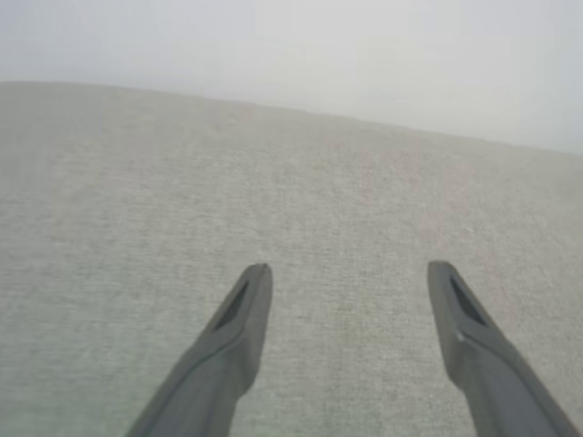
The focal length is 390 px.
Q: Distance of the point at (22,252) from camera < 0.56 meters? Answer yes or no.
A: Yes
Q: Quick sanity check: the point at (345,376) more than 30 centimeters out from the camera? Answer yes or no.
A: No
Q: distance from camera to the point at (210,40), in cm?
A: 48.2 centimeters
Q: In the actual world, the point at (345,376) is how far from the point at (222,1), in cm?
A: 43.2 centimeters
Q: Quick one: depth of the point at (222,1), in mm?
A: 454 millimeters
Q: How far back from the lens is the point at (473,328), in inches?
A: 2.9 inches
